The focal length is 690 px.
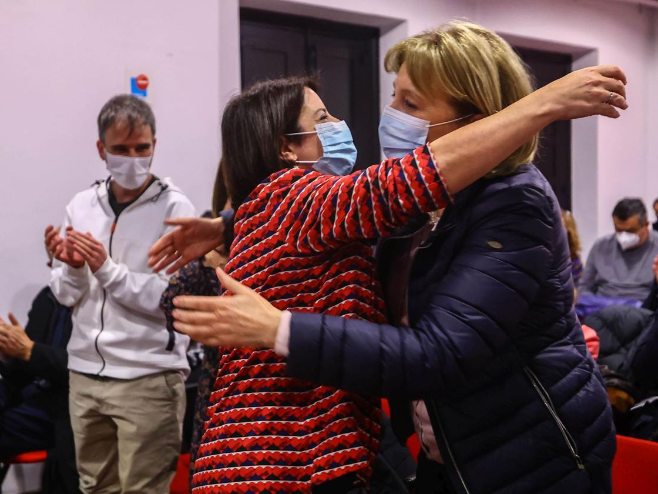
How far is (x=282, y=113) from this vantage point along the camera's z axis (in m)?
1.37

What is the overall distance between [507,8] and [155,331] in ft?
15.1

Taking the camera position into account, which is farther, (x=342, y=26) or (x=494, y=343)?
(x=342, y=26)

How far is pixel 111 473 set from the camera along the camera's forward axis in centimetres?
275

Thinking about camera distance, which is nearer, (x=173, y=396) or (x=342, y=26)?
(x=173, y=396)

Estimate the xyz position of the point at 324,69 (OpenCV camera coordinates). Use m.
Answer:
(-0.03, -1.36, 5.27)

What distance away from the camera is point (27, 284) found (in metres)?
3.77

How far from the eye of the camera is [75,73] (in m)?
3.86

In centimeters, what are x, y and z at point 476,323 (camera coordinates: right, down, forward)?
(22, 11, 102)

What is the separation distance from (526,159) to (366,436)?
0.54 m

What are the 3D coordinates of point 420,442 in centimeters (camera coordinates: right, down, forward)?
(17, 37, 130)

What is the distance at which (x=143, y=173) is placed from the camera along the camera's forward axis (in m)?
2.79

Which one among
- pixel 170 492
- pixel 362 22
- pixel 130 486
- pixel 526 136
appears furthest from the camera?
pixel 362 22

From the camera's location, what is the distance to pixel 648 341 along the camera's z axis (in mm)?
2544

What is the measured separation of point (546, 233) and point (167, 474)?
6.88ft

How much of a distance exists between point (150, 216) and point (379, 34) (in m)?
3.36

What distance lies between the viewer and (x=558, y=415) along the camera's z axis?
1105 millimetres

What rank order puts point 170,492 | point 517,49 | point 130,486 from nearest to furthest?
point 130,486 → point 170,492 → point 517,49

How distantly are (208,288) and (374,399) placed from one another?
3.80ft

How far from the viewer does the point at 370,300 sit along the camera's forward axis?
3.88ft

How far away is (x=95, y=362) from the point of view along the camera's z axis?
2.66 meters

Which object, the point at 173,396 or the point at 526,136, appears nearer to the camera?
the point at 526,136

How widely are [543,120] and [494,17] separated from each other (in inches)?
208
